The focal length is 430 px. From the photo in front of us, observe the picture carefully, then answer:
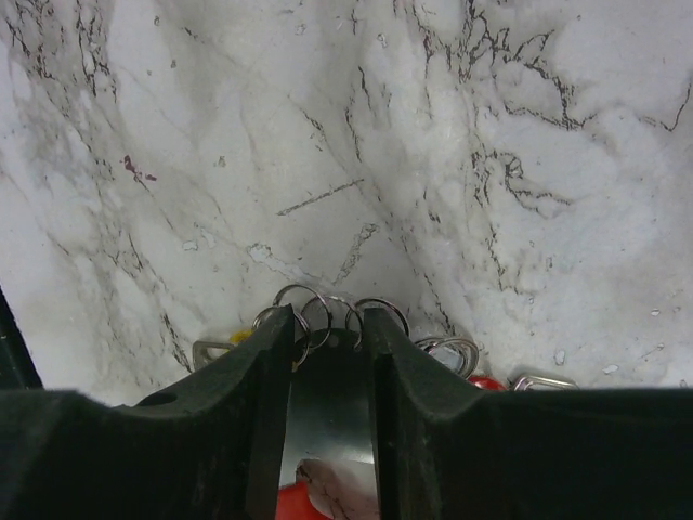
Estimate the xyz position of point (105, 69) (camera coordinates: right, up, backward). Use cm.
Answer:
(-8.6, 6.8, -14.8)

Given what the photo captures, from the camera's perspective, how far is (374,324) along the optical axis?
0.123 meters

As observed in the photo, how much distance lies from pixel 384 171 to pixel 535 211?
5.1 centimetres

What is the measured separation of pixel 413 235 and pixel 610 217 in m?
0.063

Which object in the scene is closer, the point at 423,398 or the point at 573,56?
the point at 423,398

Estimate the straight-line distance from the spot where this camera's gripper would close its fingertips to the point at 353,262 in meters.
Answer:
0.020

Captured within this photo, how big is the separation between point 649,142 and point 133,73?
17.1cm

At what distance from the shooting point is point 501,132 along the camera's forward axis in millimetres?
135

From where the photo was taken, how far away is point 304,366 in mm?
160

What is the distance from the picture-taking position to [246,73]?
0.142 meters

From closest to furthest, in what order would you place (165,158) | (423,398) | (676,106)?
(423,398) → (676,106) → (165,158)

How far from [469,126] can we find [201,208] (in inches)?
3.79

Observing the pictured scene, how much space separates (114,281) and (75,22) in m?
0.093

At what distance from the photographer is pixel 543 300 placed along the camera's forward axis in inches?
5.64

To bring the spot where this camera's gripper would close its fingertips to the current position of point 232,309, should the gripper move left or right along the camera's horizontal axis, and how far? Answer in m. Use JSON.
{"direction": "left", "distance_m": 0.037}

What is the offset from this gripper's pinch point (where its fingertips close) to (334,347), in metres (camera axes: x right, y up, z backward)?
(0.001, -0.013, -0.008)

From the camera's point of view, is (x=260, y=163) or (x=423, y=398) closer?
(x=423, y=398)

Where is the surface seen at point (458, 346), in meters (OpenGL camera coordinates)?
(0.039, -0.030, -0.150)

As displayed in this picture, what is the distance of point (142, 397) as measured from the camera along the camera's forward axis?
172mm

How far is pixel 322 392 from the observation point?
0.528 ft

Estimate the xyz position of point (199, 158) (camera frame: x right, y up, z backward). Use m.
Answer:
(-0.052, 0.036, -0.150)

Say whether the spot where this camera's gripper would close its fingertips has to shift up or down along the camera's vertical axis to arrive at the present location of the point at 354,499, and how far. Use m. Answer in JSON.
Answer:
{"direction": "down", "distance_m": 0.076}

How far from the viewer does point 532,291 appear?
143 millimetres

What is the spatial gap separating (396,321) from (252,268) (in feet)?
0.181

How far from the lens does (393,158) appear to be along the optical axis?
141 millimetres

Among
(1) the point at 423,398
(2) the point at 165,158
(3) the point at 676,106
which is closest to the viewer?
(1) the point at 423,398

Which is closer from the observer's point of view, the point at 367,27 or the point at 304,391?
the point at 367,27
